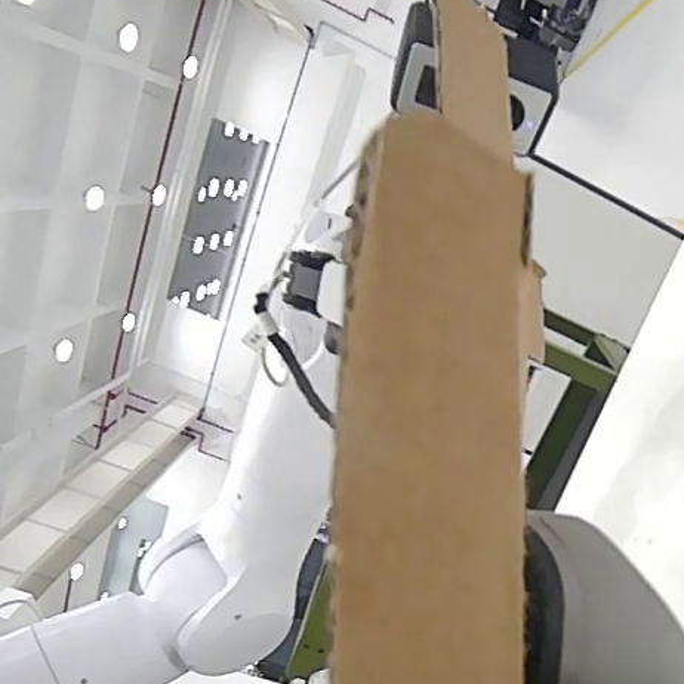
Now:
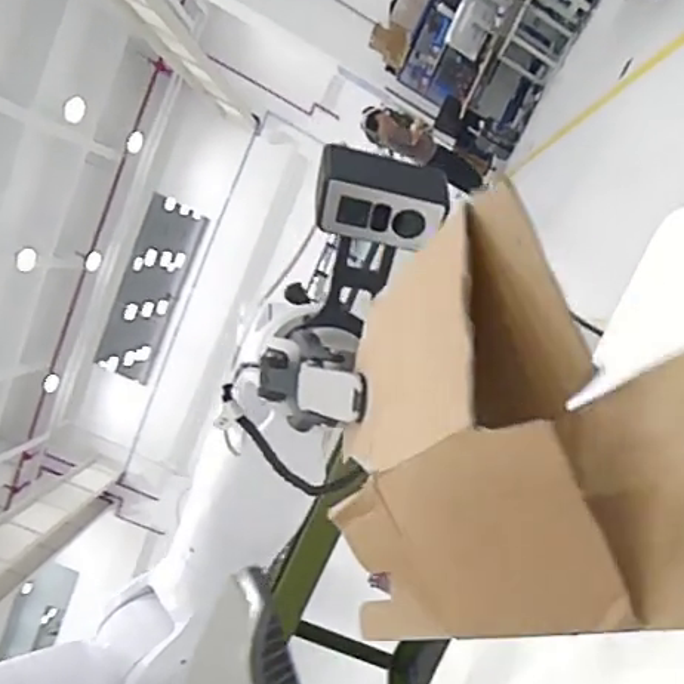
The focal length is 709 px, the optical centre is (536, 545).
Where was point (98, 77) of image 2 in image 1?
[149, 1]
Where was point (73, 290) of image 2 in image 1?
[142, 227]
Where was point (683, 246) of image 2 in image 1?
out of view
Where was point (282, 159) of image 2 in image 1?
[338, 72]
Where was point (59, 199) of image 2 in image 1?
[122, 133]
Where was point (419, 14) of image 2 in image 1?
out of view
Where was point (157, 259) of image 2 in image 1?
[221, 189]
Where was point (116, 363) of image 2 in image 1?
[188, 298]
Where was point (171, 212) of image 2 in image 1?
[230, 138]
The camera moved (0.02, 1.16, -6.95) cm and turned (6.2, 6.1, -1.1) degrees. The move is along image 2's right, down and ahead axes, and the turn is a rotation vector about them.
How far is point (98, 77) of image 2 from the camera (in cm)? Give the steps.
In image 1: (149, 1)
Lens distortion: too large to triangulate
Depth ≈ 540.9 cm
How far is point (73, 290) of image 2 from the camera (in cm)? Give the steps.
In image 1: (142, 227)
Lens distortion: too large to triangulate
Depth ≈ 606.0 cm
